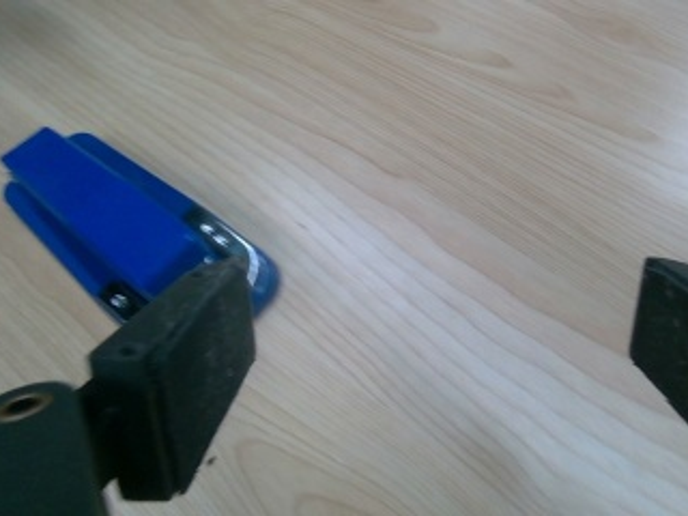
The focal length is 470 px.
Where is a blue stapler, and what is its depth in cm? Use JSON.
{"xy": [130, 233], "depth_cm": 17.5}
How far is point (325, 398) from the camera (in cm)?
17.8
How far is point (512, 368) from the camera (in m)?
0.18
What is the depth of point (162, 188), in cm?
20.7
